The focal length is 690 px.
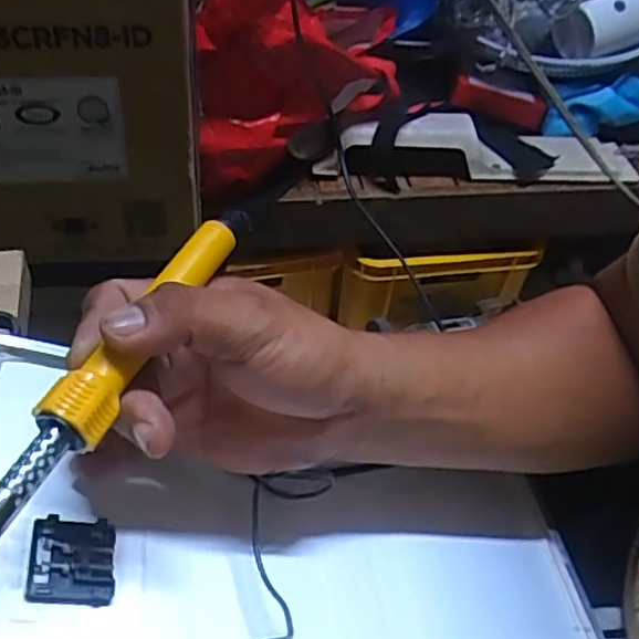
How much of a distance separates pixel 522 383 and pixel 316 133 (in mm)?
775

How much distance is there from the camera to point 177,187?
1.945 ft

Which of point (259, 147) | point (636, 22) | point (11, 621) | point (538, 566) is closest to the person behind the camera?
point (11, 621)

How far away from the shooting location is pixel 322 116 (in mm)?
1026

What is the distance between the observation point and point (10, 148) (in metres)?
0.527

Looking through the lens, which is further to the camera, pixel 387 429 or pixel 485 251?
pixel 485 251

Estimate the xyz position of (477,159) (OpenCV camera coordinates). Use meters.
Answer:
(0.249, -0.256, 1.115)

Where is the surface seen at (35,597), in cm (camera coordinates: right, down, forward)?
(-11.5, 11.3, 27.3)

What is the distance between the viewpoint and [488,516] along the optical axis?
429mm

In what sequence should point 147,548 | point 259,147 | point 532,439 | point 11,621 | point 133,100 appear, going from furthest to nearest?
point 259,147 > point 133,100 > point 532,439 > point 147,548 > point 11,621

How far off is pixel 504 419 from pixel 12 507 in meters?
0.241

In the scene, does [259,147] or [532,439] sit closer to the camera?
[532,439]

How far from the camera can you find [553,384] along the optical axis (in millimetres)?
379

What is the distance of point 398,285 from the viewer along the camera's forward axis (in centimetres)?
122.4

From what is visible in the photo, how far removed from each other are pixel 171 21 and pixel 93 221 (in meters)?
0.191

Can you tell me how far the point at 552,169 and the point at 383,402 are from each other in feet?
3.041

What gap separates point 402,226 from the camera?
3.671ft

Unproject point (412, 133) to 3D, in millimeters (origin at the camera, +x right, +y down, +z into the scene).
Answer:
(145, -293, 1087)

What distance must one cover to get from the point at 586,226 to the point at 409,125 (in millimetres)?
367

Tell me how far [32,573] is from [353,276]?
1.011m

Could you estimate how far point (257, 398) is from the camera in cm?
28.7

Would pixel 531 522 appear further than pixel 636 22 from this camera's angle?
No

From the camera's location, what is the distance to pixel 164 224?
61.3 cm
